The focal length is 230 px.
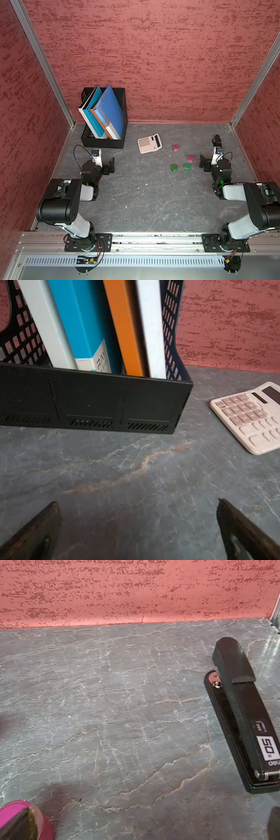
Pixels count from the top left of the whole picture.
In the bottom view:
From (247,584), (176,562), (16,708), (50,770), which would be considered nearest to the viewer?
(50,770)

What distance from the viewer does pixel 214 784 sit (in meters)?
0.204

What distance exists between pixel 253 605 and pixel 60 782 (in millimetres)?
429

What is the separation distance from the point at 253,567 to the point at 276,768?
342 mm

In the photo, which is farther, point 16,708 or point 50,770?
point 16,708

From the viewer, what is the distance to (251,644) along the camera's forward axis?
0.347m

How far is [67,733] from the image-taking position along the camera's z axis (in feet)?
0.820

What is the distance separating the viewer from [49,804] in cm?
20.1

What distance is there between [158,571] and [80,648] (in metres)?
0.177

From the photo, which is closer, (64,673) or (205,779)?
(205,779)

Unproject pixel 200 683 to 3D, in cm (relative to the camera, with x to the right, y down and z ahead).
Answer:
(8.1, -2.1, 29.5)

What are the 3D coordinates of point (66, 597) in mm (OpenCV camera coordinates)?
(-128, -169, 401)

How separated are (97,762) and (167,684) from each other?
0.426 ft

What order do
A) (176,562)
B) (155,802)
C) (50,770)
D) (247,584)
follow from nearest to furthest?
1. (155,802)
2. (50,770)
3. (176,562)
4. (247,584)

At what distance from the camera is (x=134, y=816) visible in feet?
0.624

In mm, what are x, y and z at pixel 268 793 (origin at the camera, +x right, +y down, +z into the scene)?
(114, 77, 195)

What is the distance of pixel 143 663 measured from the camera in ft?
1.074

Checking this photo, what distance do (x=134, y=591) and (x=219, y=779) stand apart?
12.66 inches

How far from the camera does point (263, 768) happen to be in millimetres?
177

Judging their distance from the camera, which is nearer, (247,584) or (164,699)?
(164,699)

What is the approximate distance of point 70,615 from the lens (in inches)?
16.82

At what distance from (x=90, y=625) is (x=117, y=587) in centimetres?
8.9

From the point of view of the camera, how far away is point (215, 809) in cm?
19.0
